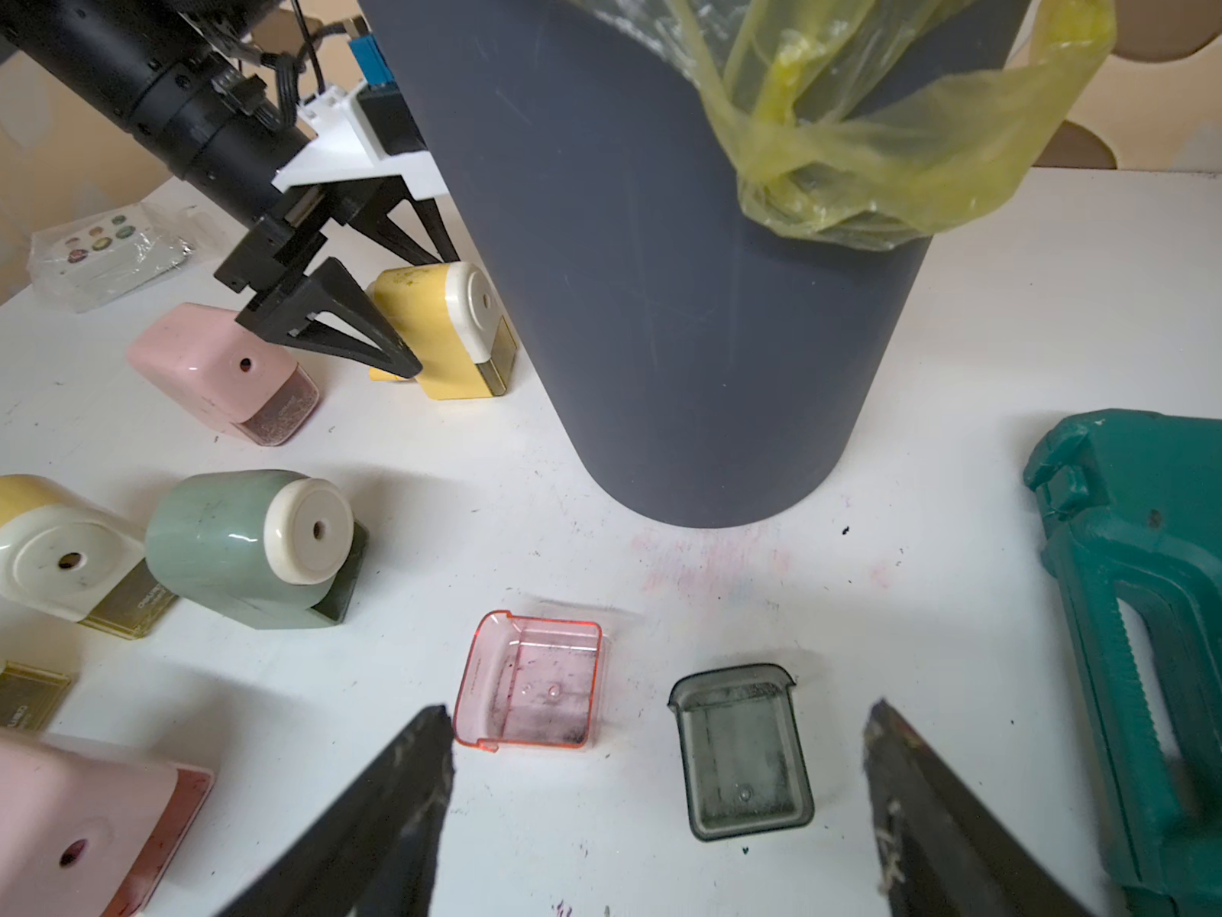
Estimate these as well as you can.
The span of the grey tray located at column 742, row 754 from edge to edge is 5.5cm.
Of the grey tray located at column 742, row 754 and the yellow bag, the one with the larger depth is the grey tray.
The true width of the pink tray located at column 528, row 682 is 7.3cm.
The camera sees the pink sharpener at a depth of 31.9cm.
